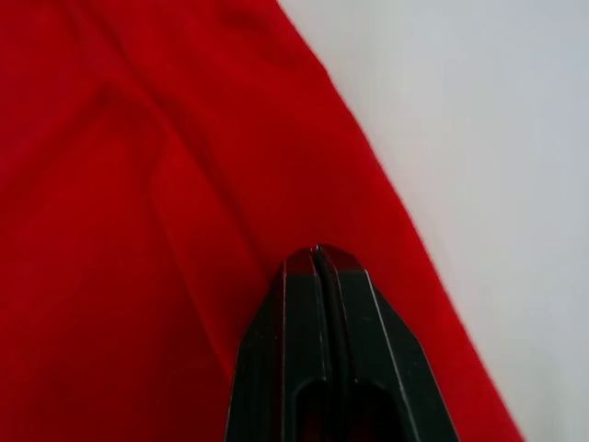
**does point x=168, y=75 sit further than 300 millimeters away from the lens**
no

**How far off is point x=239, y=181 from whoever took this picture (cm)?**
10.5 centimeters

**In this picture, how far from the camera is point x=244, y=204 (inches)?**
4.0 inches

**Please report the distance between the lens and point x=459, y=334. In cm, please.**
9.2 centimeters

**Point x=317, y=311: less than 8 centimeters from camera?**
yes

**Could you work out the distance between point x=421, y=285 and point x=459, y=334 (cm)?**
1.5 centimeters

